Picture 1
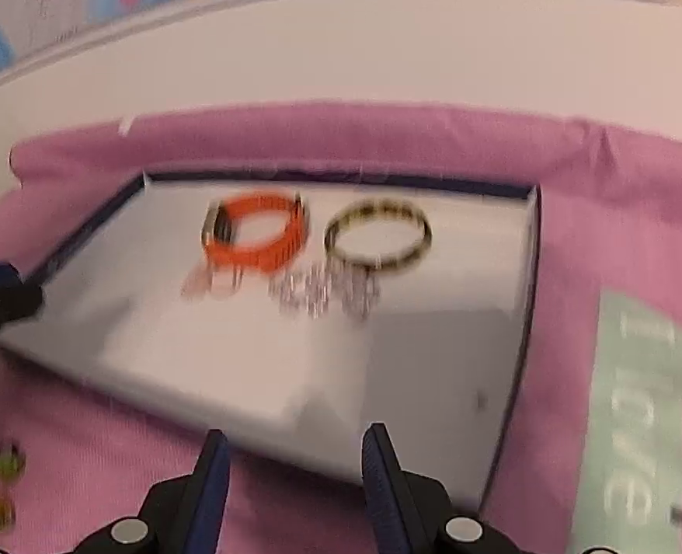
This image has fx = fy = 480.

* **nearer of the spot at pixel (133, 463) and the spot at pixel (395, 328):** the spot at pixel (133, 463)
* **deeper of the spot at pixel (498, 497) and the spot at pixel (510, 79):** the spot at pixel (510, 79)
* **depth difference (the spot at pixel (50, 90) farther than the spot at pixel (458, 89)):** 6.5 inches
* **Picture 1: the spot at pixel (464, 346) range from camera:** 8.2 inches
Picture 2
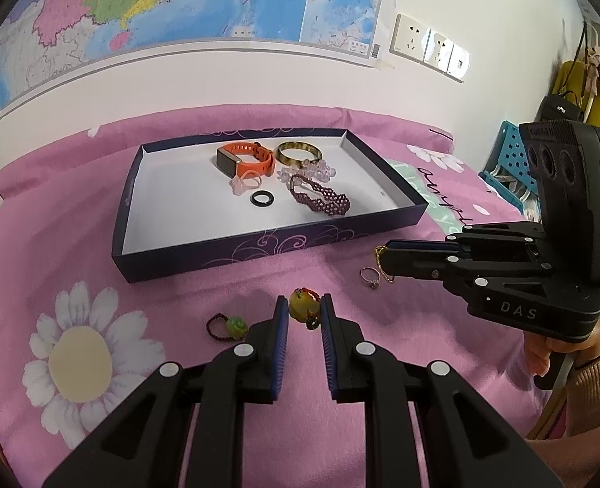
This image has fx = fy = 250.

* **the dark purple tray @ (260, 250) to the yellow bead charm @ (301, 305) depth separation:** 2.6 inches
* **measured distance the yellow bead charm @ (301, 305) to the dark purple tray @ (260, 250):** 3.0 inches
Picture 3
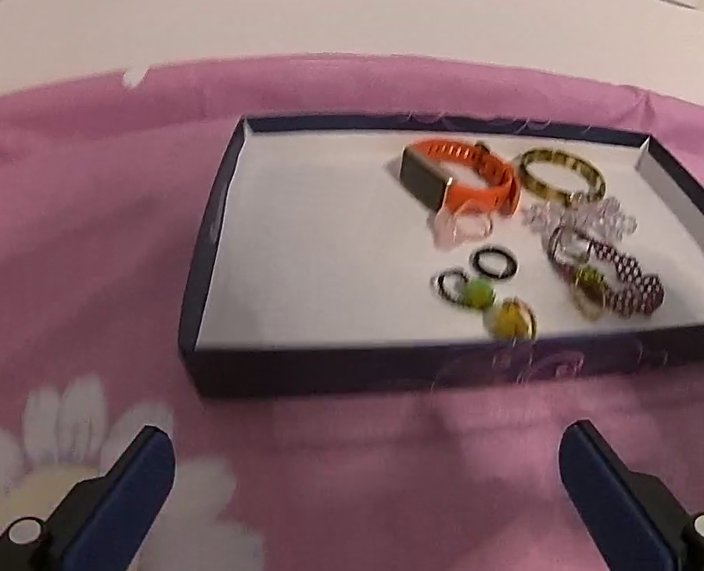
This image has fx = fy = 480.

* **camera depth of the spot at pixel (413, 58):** 13.6 inches
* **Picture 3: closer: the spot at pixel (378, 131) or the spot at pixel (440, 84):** the spot at pixel (378, 131)
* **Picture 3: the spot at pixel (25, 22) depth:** 11.8 inches
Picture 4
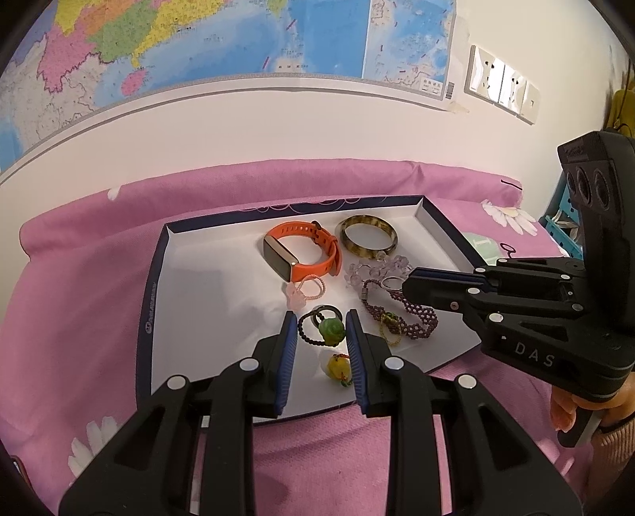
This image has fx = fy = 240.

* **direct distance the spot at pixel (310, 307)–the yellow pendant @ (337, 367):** 2.2 inches
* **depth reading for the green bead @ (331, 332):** 4.7 inches
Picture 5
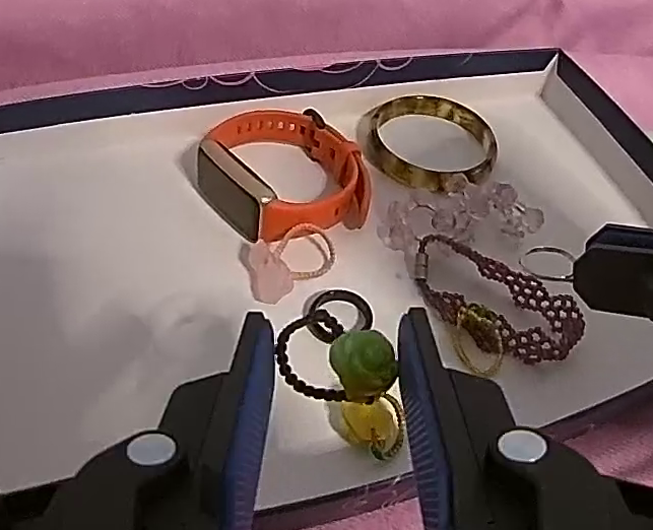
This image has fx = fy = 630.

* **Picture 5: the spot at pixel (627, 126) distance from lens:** 10.7 inches
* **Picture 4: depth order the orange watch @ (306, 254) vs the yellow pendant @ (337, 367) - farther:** the orange watch
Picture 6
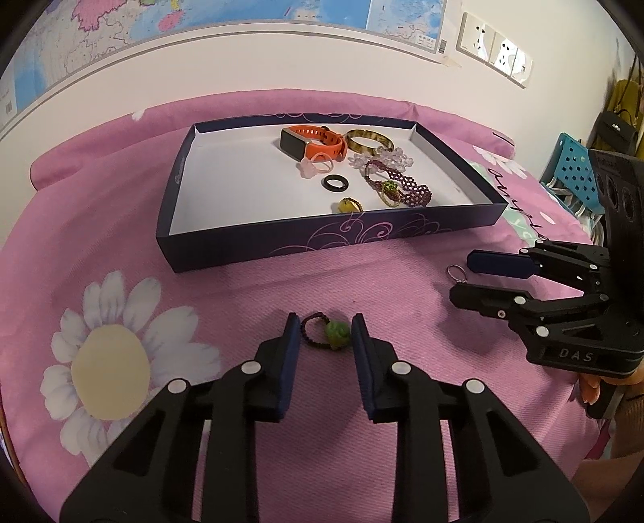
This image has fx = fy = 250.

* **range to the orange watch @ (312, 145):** 8.4 inches
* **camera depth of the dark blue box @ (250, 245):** 5.5 inches
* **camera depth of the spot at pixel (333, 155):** 9.1 inches
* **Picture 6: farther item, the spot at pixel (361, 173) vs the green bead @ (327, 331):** the spot at pixel (361, 173)
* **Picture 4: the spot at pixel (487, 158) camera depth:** 14.4 inches
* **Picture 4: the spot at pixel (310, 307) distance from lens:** 7.4 inches
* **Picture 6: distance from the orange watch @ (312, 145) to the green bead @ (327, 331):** 6.7 inches
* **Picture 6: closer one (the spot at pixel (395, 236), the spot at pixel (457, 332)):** the spot at pixel (457, 332)
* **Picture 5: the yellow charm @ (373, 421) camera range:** 7.3 inches
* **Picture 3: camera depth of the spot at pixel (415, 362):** 6.4 inches
